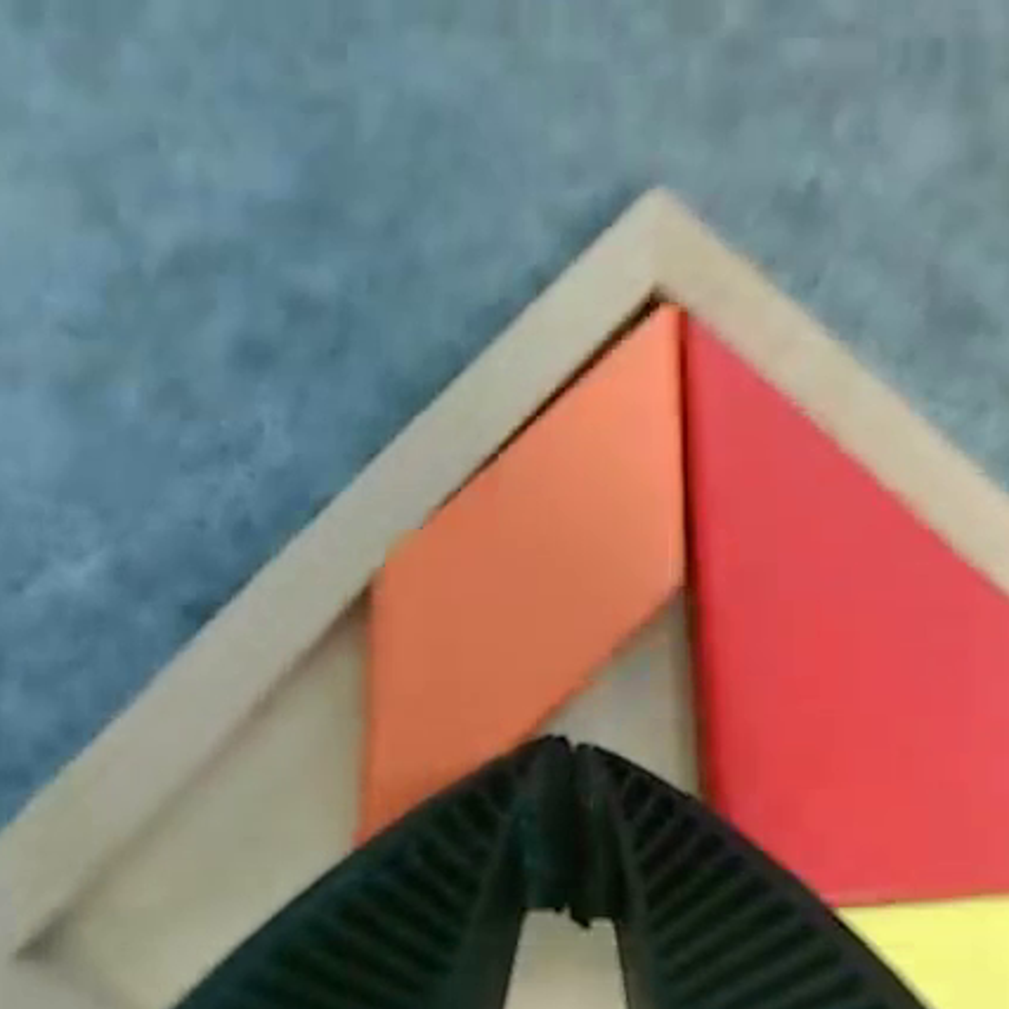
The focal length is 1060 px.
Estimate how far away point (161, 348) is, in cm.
12.9
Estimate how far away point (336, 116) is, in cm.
13.7
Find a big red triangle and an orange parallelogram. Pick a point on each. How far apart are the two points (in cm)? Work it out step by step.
Big red triangle: pixel (896, 636), depth: about 12.4 cm
Orange parallelogram: pixel (528, 568), depth: about 12.0 cm
Offset across the image: about 4.3 cm
Depth offset = 12.4 - 12.0 = 0.4 cm
Straight-line distance = sqrt(offset across the image^2 + depth offset^2) = sqrt(4.3^2 + 0.4^2) = 4.3 cm
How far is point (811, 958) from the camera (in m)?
0.088
